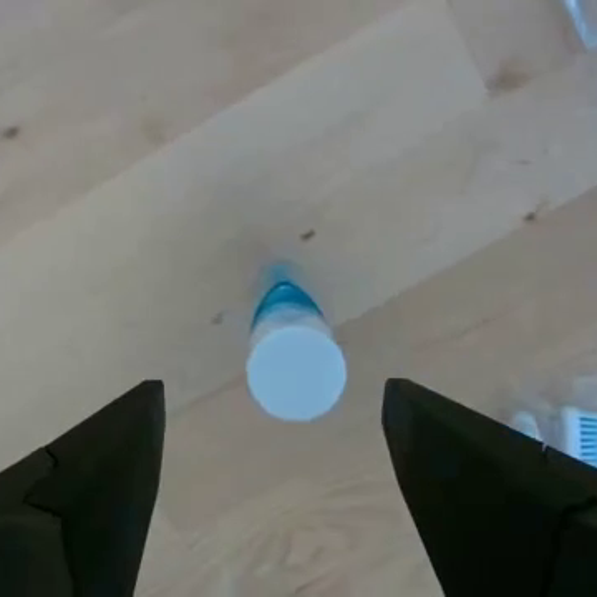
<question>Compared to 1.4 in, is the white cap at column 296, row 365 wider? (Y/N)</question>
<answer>N</answer>
